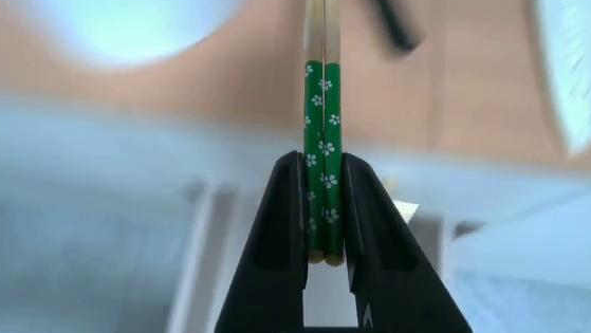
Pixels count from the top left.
depth at the spot at (534, 144): 23.7 centimeters
depth at the spot at (509, 91): 24.7 centimeters
depth at the spot at (129, 10): 20.3 centimeters
depth at the spot at (142, 18): 21.1 centimeters
depth at the spot at (69, 48): 25.0 centimeters
depth at the spot at (97, 299): 90.3 centimeters
the spot at (508, 61) camera range: 25.5 centimeters
distance between the spot at (97, 299) and the spot at (509, 91): 102.6 centimeters
